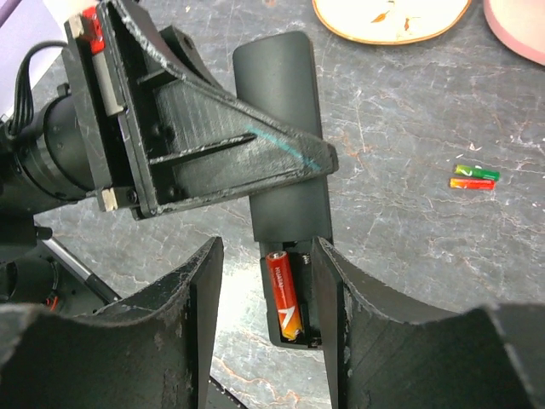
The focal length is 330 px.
the green battery at (475, 172) distance from viewpoint (centimetres) = 35.3
the red-orange battery at (277, 260) distance from viewpoint (centimetres) = 15.4
the green battery at (475, 172) left or right of hand = right
sideways offset of the red-orange battery at (277, 260) from fingertips (centimetres; use signs: + is left) = -0.5
